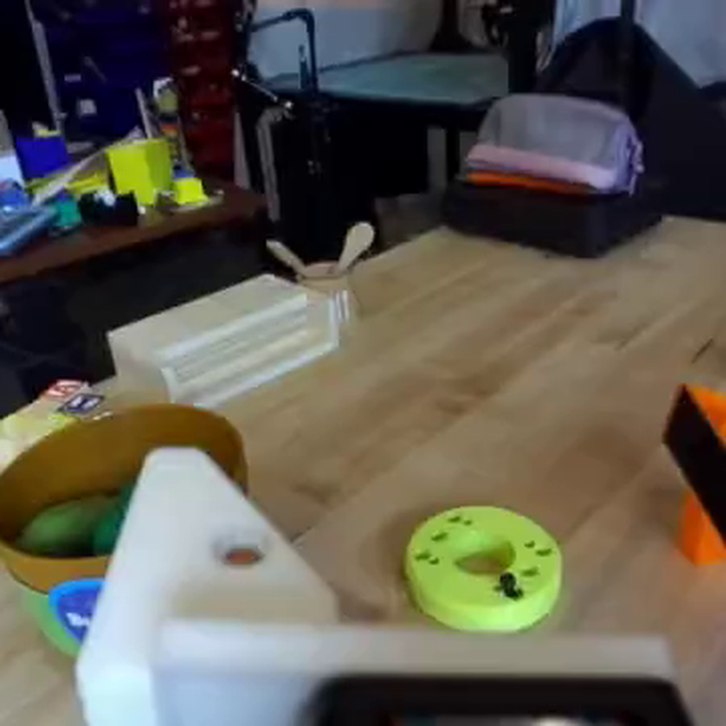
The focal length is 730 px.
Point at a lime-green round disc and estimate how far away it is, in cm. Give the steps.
Pixel: (474, 545)
Edge pixels: (406, 568), (561, 568)
Apparent size = 561 - 406 = 155 px
Actual size ≈ 8.7 cm
Depth = focal length · actual size / apparent size = 730 · 8.7 / 155 = 41.0 cm
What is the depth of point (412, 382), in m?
0.654
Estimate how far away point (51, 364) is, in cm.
163.1
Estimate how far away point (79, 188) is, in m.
1.828
